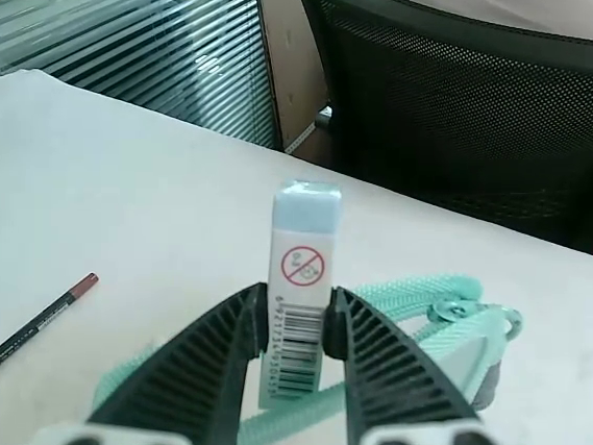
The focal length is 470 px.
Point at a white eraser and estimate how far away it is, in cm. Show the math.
Position in the image: (301, 290)
Edges: (268, 293), (328, 299)
Size in pixels = √((328 - 268)² + (299 - 293)²) = 60 px
True size ≈ 1.7 cm
Distance = focal length · true size / size in pixels = 470 · 1.7 / 60 = 13.3 cm
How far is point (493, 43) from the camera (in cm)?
37.9
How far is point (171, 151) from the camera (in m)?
0.518
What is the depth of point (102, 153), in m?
0.511
